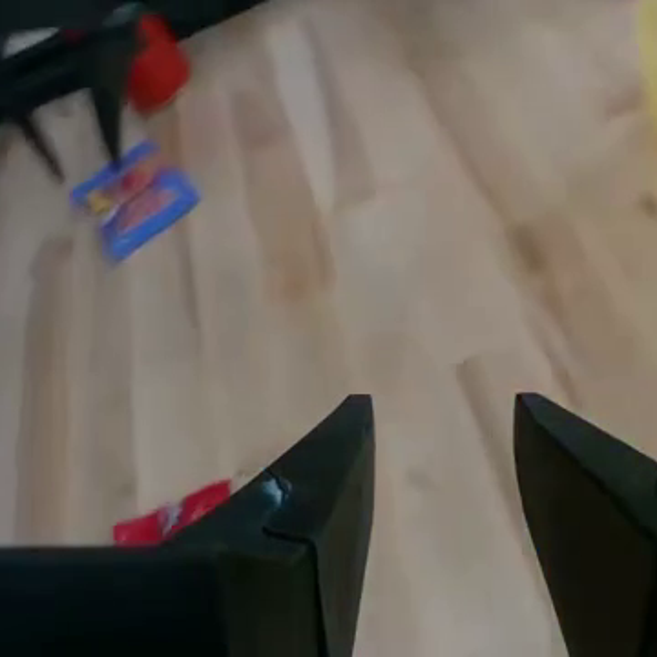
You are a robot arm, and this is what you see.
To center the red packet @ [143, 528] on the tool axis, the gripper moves 0.139 m left and 0.140 m down.
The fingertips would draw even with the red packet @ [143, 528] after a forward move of 0.142 m.
